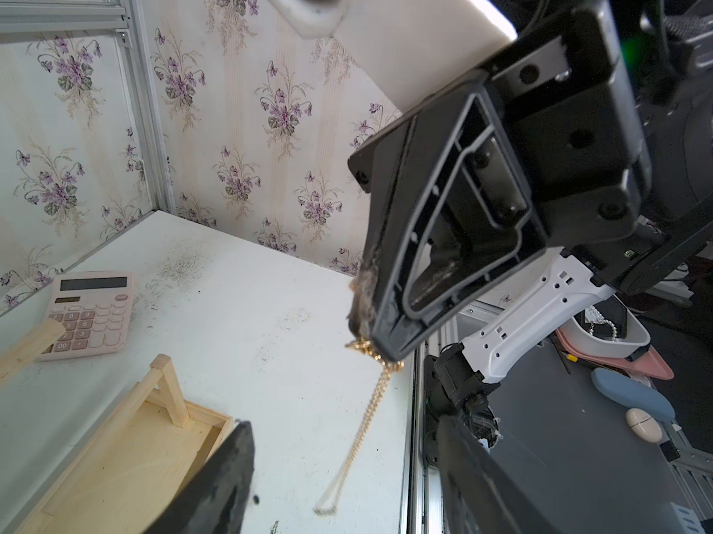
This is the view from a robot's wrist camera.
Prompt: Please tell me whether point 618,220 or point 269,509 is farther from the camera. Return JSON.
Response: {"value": "point 269,509"}

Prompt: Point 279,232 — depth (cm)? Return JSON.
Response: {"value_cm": 81.2}

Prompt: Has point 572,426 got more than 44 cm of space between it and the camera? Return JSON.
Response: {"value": true}

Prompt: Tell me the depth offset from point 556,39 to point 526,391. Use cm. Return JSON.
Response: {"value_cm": 53.6}

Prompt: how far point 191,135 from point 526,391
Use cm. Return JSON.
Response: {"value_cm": 91.8}

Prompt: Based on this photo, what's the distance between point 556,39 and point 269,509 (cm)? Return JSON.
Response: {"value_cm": 50.8}

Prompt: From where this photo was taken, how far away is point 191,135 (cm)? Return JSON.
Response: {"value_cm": 70.1}

